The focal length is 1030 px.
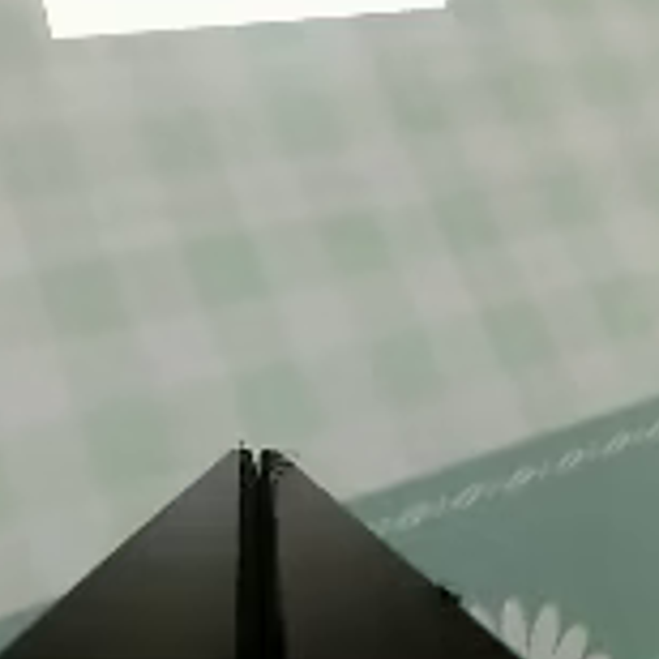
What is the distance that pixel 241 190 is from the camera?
1.821 ft

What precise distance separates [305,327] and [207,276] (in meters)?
0.058

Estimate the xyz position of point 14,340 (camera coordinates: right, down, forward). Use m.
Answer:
(-0.148, 0.005, 0.476)

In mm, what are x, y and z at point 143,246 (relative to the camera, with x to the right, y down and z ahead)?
(-95, -43, 520)

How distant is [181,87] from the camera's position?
561 millimetres

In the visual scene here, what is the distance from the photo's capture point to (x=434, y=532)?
52.8cm

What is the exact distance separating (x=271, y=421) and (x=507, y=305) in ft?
0.550

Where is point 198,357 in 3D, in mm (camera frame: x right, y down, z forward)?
(-65, 14, 511)

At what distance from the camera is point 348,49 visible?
61.9 cm

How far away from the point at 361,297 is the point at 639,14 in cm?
32.6

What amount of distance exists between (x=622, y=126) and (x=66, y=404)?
41.3cm

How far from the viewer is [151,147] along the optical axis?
21.30 inches

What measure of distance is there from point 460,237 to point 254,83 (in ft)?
0.486

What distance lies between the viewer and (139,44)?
559 mm

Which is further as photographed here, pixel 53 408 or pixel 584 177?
pixel 584 177

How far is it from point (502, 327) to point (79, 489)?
26.0cm

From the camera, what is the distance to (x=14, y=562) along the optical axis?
1.452 ft

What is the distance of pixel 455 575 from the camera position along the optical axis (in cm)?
52.4

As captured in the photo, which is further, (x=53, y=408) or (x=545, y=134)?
(x=545, y=134)

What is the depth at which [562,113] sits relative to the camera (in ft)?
2.190
